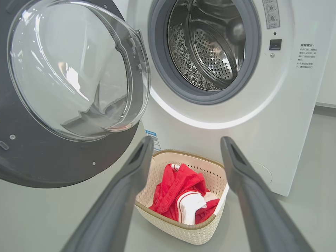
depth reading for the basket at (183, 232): 41.3 centimeters
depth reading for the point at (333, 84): 75.5 centimeters
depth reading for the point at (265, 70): 36.9 centimeters
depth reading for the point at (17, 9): 23.6 centimeters
